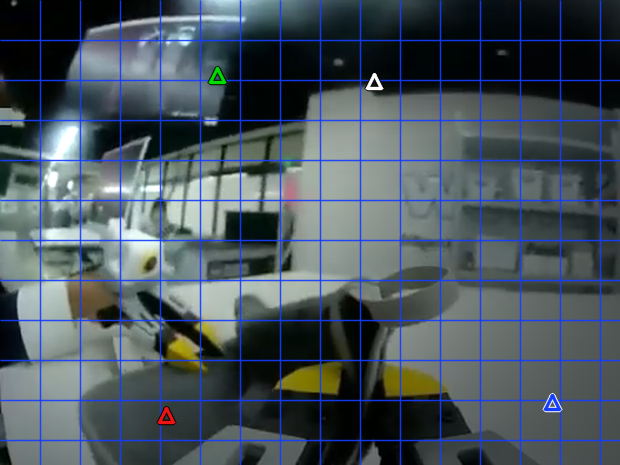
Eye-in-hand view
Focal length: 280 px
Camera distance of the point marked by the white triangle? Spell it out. Nine feet
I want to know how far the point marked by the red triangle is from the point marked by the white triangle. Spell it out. Eleven feet
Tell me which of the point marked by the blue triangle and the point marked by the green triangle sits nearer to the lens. The point marked by the blue triangle
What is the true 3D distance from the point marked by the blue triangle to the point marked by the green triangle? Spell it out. Three feet
